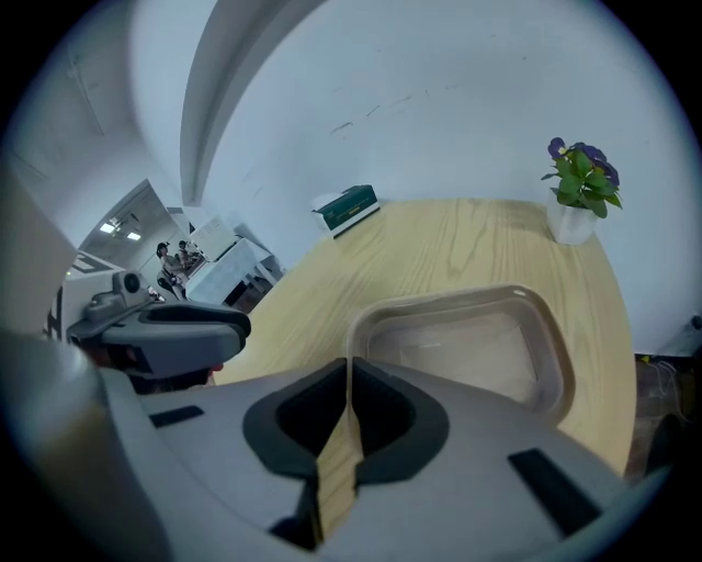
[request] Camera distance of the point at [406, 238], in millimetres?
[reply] around 300 mm
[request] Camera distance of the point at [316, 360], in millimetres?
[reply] around 200 mm
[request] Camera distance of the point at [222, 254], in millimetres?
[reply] around 1034 mm
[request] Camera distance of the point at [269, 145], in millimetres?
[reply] around 505 mm
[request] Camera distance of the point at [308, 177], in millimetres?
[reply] around 544 mm
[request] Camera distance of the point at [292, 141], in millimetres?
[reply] around 453 mm
